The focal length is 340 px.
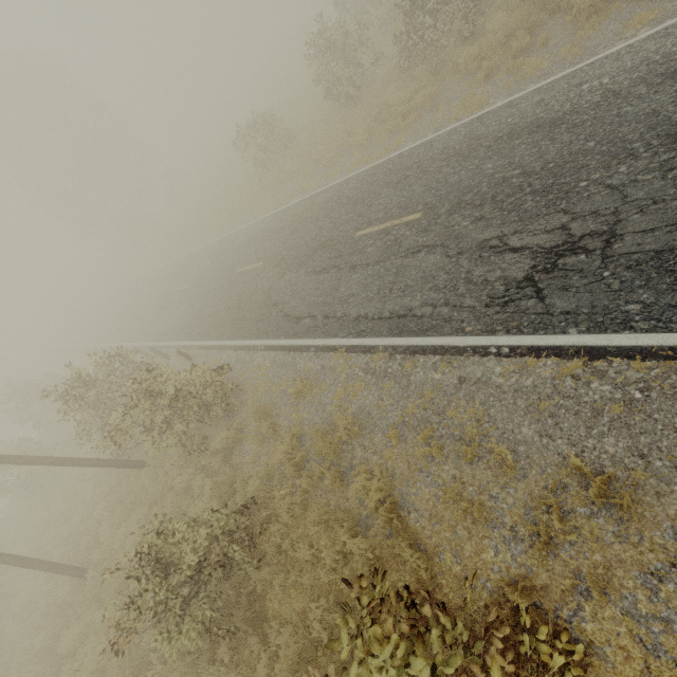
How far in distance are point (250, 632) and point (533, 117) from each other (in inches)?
474

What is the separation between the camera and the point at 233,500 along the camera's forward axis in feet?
27.3

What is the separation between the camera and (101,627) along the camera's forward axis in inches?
337

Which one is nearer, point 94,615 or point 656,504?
point 656,504

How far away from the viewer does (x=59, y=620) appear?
10242mm

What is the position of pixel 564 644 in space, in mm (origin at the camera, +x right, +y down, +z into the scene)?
(2366, 3209, 3547)

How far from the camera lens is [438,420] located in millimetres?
5961

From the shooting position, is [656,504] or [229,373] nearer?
[656,504]

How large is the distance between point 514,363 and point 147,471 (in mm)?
11355

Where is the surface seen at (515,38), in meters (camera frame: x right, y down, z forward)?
(5.62, -9.51, 10.73)

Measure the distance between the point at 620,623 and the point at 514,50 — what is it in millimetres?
13139

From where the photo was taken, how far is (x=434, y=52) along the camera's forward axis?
13414mm

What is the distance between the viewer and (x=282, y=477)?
25.1ft

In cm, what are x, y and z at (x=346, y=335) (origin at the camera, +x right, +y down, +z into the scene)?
(20, -7, 842)

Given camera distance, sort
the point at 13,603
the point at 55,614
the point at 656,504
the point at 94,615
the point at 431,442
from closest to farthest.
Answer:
the point at 656,504 → the point at 431,442 → the point at 94,615 → the point at 55,614 → the point at 13,603

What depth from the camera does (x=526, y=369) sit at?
5398 millimetres

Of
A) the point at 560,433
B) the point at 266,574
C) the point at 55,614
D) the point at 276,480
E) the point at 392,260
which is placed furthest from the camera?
the point at 55,614

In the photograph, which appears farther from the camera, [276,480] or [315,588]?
[276,480]

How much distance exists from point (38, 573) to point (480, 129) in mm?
21801

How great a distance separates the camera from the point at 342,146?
49.7ft

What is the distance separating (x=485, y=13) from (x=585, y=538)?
16691mm
